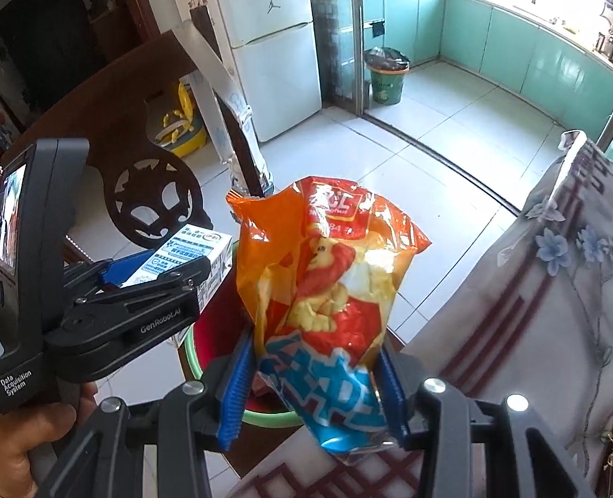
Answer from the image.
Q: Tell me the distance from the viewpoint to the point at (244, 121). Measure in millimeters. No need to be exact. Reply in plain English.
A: The depth of the point at (244, 121) is 432mm.
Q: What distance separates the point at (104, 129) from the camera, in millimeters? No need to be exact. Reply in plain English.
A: The distance from the camera to the point at (104, 129) is 323mm.
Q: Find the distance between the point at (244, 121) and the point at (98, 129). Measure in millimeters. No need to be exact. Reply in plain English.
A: The segment joining the point at (244, 121) and the point at (98, 129) has a length of 237mm.
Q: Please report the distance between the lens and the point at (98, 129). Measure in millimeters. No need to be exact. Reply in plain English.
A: The camera is separated from the point at (98, 129) by 316mm.
